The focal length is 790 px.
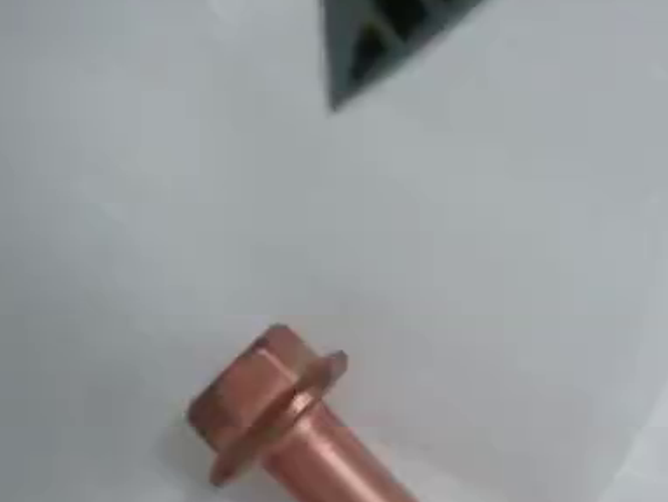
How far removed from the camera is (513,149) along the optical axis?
0.20 m

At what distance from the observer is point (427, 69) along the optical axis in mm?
198

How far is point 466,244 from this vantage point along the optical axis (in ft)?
0.66

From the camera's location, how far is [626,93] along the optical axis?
20.2 cm

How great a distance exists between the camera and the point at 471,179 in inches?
7.90

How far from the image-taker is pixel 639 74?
0.20 m

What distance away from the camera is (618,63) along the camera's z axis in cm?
20.1

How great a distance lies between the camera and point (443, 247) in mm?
200

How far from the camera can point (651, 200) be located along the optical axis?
20.2cm
